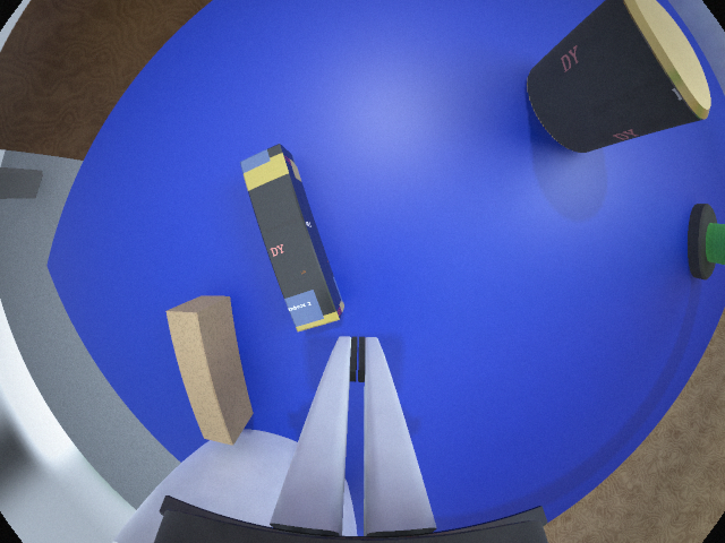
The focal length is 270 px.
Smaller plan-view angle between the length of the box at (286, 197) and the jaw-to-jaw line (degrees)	70°
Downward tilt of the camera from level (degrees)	81°
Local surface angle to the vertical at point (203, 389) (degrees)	90°
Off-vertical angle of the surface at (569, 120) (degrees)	0°
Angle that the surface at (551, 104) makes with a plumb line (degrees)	0°
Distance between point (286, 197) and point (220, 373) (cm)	11cm
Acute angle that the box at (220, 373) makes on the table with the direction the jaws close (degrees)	86°
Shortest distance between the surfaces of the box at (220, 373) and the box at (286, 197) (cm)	5cm
